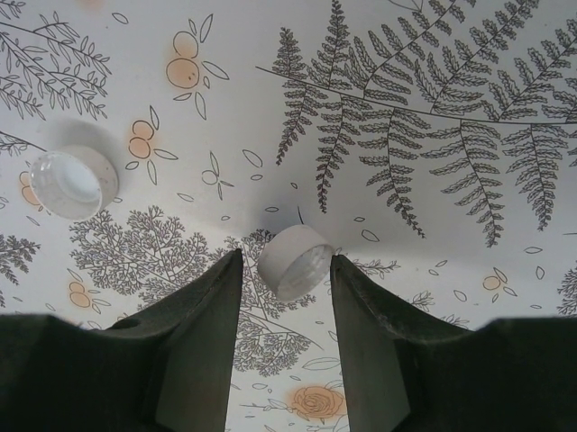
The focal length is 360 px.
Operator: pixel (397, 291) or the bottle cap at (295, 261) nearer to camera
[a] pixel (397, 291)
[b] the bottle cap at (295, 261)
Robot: b
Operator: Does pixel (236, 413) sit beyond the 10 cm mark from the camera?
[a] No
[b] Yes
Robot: b
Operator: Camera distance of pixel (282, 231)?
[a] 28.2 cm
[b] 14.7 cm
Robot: b
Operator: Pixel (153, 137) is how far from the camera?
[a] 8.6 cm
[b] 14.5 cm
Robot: b
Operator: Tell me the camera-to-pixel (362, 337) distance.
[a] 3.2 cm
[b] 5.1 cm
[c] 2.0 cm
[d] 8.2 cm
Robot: d
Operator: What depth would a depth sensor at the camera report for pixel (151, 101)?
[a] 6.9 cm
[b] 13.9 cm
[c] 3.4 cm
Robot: b
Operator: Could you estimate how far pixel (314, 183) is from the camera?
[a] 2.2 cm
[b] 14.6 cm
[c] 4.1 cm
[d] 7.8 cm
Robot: b
